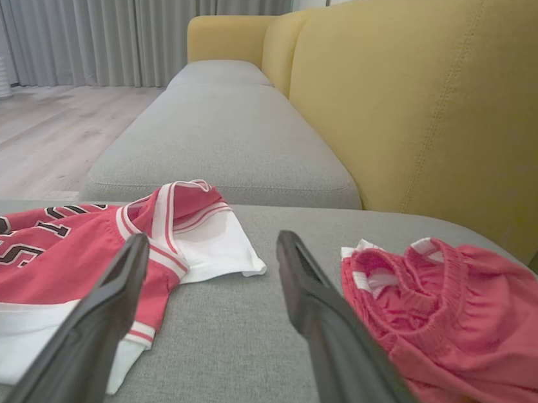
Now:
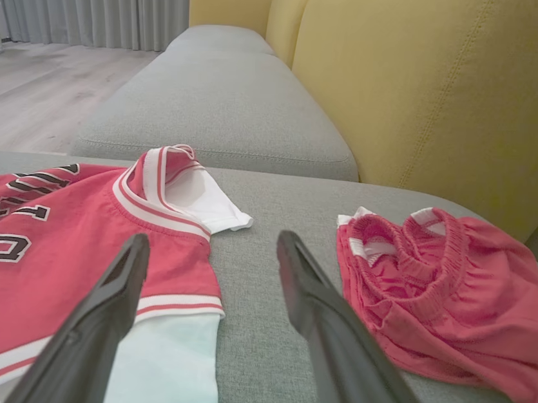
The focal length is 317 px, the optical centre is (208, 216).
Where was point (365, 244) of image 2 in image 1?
[369, 276]
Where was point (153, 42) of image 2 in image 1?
[154, 78]
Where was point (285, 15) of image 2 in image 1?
[278, 47]
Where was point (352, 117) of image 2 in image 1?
[350, 144]
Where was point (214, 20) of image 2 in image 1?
[212, 55]
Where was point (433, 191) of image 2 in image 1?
[435, 214]
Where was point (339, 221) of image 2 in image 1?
[343, 253]
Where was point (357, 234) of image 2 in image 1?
[360, 268]
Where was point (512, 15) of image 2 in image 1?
[493, 44]
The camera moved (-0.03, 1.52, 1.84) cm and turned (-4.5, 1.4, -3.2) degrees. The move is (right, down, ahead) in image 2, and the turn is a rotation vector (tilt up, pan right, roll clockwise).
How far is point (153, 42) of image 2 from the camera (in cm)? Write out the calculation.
In image 1: (154, 78)
Lens distortion: small
Without the rotation = (154, 78) rotated by (4.5, -1.4, 3.2) degrees = (153, 43)
Shift in y = 43 − 42 = 1 px, too small to triangulate
Estimated depth ≈ 331.4 cm
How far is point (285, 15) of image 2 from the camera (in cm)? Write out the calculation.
In image 1: (278, 47)
Lens distortion: small
Without the rotation = (278, 47) rotated by (4.5, -1.4, 3.2) degrees = (283, 19)
Shift in y = 19 − 15 = 4 px, too small to triangulate
Estimated depth ≈ 160.6 cm
